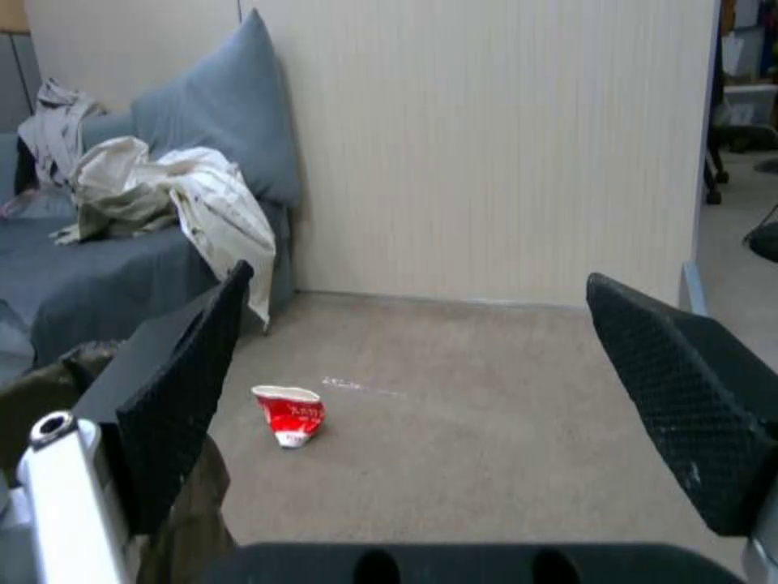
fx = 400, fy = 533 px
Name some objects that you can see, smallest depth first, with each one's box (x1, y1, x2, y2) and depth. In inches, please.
1. gray sofa: [0, 11, 300, 384]; 30.3 in
2. crumpled red paper cup: [251, 385, 326, 449]; 32.1 in
3. blue-gray pillow: [131, 10, 300, 206]; 48.6 in
4. beige cloth garment: [53, 137, 276, 323]; 50.7 in
5. blue-gray pillow: [81, 112, 134, 152]; 60.1 in
6. gray garment: [18, 79, 102, 185]; 63.2 in

